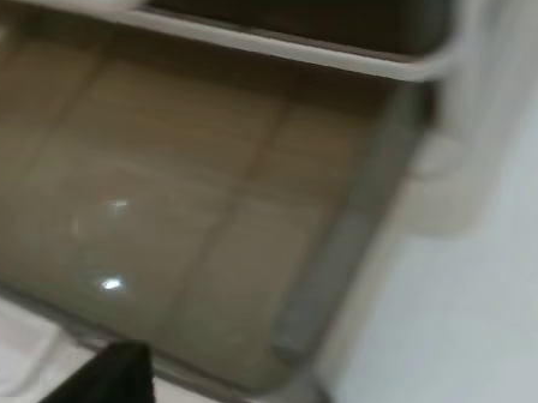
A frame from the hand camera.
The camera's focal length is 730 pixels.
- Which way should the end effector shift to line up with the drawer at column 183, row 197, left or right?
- Left.
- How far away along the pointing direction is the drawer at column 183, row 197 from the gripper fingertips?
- 0.27 metres.
